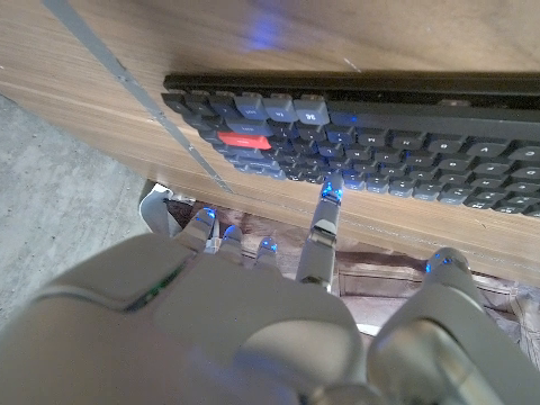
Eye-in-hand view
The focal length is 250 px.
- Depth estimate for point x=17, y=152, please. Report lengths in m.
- Around 0.374 m
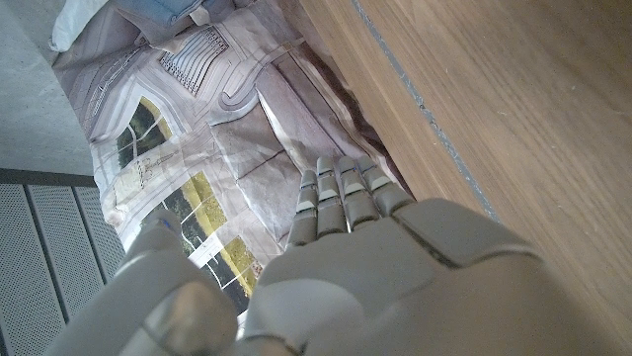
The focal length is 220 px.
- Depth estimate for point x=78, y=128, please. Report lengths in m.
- Around 1.119 m
